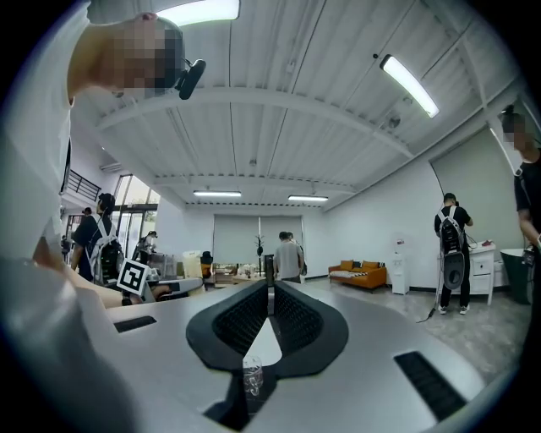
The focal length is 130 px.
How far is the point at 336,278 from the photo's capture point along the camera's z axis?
340.1cm

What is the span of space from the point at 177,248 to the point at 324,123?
5448mm

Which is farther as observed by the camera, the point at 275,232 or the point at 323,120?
the point at 275,232

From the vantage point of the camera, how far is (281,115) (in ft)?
4.801

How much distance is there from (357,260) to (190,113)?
5.034 meters

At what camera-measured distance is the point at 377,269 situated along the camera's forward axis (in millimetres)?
2405

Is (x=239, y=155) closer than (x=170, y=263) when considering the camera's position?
Yes

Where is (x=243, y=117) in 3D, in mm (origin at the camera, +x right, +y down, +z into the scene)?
(-393, -1362, 1476)

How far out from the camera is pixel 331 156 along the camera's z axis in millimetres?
2279

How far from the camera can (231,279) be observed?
13.157ft

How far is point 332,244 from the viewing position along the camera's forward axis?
454.1cm

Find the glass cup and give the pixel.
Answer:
(251, 377)

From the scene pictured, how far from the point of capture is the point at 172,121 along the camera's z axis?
129.1 centimetres

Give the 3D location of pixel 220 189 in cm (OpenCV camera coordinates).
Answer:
(-147.8, -78.2, 347.9)

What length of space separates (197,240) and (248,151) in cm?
365.2

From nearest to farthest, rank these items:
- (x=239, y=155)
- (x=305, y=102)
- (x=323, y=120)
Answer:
(x=305, y=102)
(x=323, y=120)
(x=239, y=155)

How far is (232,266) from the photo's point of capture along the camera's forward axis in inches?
169.40

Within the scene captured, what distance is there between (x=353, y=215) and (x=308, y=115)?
330.6 centimetres
